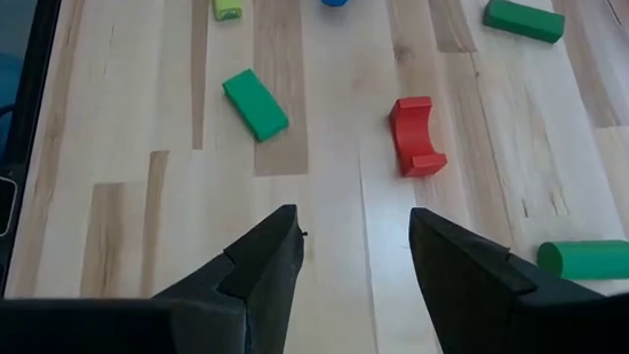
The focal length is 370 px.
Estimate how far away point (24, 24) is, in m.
0.405
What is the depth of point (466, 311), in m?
0.072
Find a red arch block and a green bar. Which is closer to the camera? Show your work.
Red arch block: pixel (423, 162), depth ≈ 28.9 cm
Green bar: pixel (512, 17), depth ≈ 35.7 cm
Comparison: 28.9 < 35.7
Closer: red arch block
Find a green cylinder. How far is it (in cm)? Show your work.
Position in the image: (594, 259)
Opposite edges: (589, 241), (589, 278)
Size in the image = 278 - 241 = 37 px
True size ≈ 2.8 cm
Distance from the camera = focal length · true size / size in the image = 370 · 2.8 / 37 = 28.0 cm
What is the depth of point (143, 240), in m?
0.288
